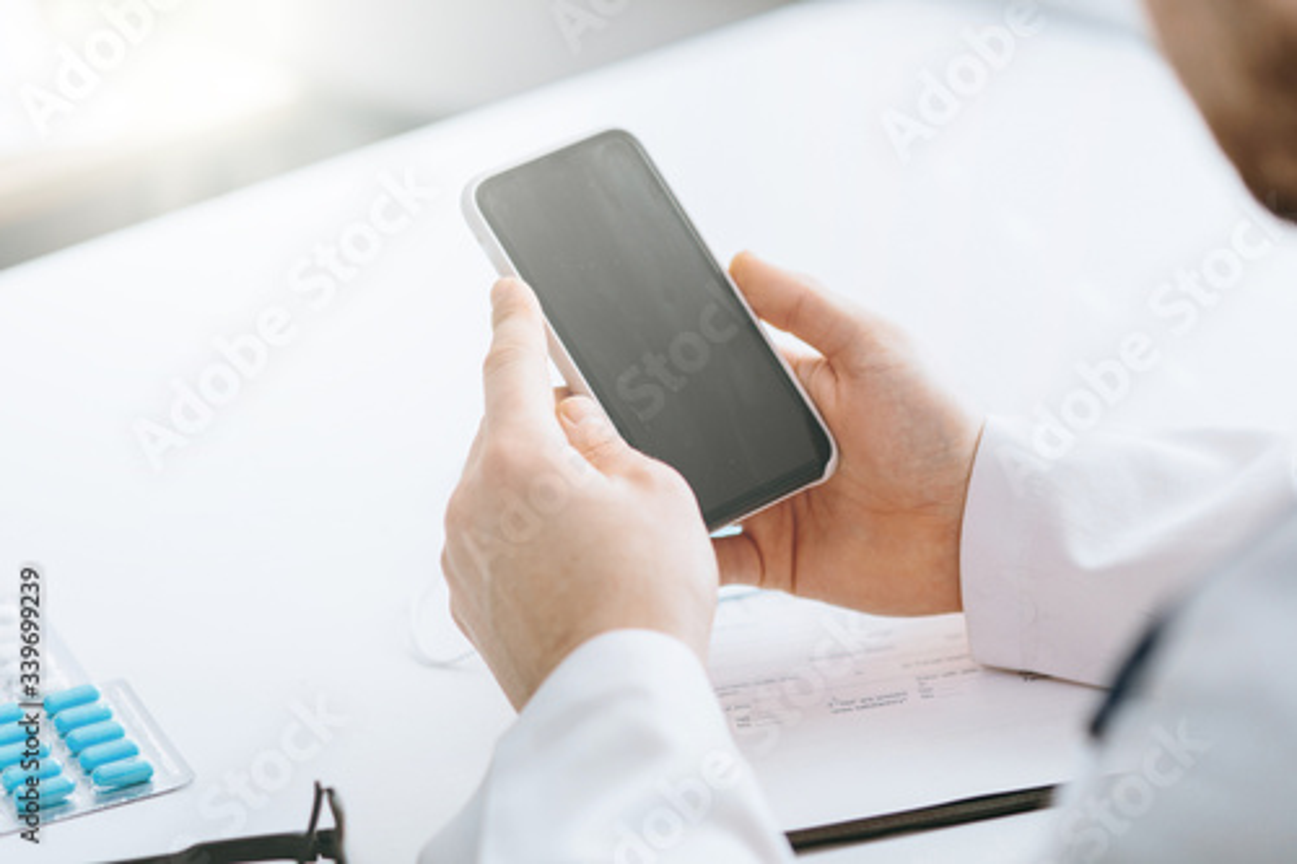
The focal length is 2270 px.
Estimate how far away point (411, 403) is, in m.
1.092
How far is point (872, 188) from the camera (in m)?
1.265
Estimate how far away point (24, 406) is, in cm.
107.3
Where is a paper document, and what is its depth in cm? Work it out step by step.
Pixel: (883, 712)
Endpoints: (712, 675), (1080, 748)
Apparent span = sqrt((1080 - 712)^2 + (748 - 675)^2) = 375 px
Physical span: about 15.1 cm
Depth = focal length * physical span / apparent span = 2270 * 15.1 / 375 = 91.4 cm
